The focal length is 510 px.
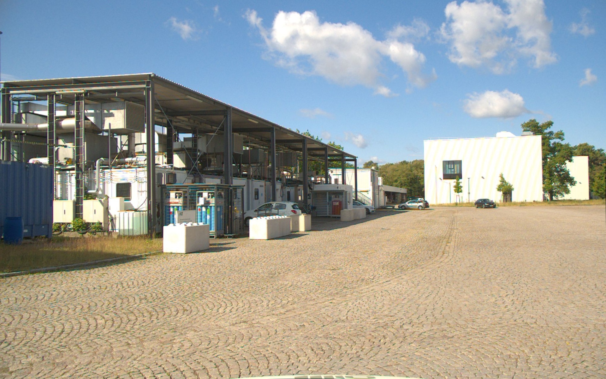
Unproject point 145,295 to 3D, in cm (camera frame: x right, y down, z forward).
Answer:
(-291, 186, 911)

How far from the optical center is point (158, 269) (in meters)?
12.3

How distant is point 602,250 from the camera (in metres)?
14.2

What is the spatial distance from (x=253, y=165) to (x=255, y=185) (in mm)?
8485

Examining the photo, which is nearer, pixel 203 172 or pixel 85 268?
pixel 85 268

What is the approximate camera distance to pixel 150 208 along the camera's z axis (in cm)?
2248

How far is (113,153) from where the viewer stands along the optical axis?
26.4 meters

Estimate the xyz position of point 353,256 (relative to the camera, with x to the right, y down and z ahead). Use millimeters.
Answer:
(1364, 2011, 15401)

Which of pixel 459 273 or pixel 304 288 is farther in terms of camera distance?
pixel 459 273

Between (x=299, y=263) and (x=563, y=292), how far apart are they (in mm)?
7175

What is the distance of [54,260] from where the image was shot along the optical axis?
13.3 m

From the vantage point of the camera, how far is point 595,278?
9300 millimetres

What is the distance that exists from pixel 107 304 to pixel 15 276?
14.5ft

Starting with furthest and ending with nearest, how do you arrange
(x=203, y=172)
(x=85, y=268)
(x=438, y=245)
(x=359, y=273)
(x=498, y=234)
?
(x=203, y=172) → (x=498, y=234) → (x=438, y=245) → (x=85, y=268) → (x=359, y=273)

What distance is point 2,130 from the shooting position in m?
24.2

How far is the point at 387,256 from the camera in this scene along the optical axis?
590 inches

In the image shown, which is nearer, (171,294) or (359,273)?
(171,294)

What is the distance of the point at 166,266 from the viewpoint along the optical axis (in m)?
13.0

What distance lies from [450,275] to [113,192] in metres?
17.7

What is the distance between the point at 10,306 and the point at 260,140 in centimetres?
3848

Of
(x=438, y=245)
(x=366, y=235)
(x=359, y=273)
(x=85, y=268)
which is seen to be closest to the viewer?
(x=359, y=273)

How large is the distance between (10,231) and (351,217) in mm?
25858

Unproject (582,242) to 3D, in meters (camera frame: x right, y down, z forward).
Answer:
(9.25, 1.80, 17.17)
